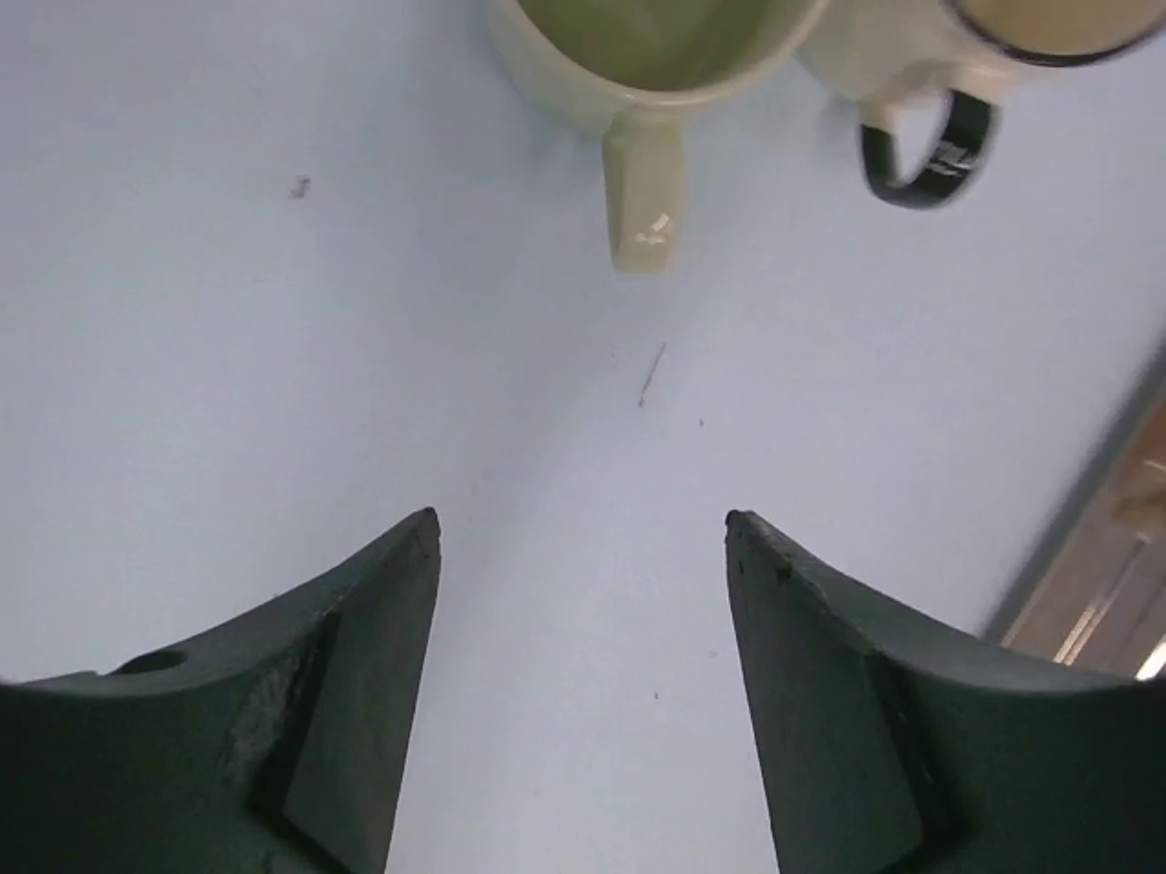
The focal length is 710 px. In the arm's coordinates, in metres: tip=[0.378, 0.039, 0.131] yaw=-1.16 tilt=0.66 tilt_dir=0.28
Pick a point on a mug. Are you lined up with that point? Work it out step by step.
Mug: pixel (625, 68)
Going straight down, the gripper lands at: (552, 417)
Offset right in the image ≈ 0.027 m
Offset up in the image ≈ 0.120 m
Image right, in the arm's axes = (cos(yaw), sin(yaw)) = (cos(-1.16), sin(-1.16)) = (0.399, -0.917)
Image up, in the arm's axes = (-sin(yaw), cos(yaw)) = (0.917, 0.399)
Move = offset right × image right + offset up × image up = 0.027 × (0.399, -0.917) + 0.120 × (0.917, 0.399) = (0.121, 0.023) m
New position = tip + move = (0.378, 0.039) + (0.121, 0.023) = (0.499, 0.062) m
Length of the move = √(0.121² + 0.023²) = 0.123 m
Lined up (within 0.02 m)? 0.123 ≥ 0.02, so no
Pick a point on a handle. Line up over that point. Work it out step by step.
Handle: pixel (642, 144)
Going straight down, the gripper lands at: (552, 417)
Offset right in the image ≈ 0.024 m
Offset up in the image ≈ 0.087 m
Image right, in the arm's axes = (cos(yaw), sin(yaw)) = (cos(-1.16), sin(-1.16)) = (0.399, -0.917)
Image up, in the arm's axes = (-sin(yaw), cos(yaw)) = (0.917, 0.399)
Move = offset right × image right + offset up × image up = 0.024 × (0.399, -0.917) + 0.087 × (0.917, 0.399) = (0.089, 0.013) m
New position = tip + move = (0.378, 0.039) + (0.089, 0.013) = (0.467, 0.052) m
Length of the move = √(0.089² + 0.013²) = 0.090 m
Lined up to begin with (within 0.02 m)? 0.090 ≥ 0.02, so no
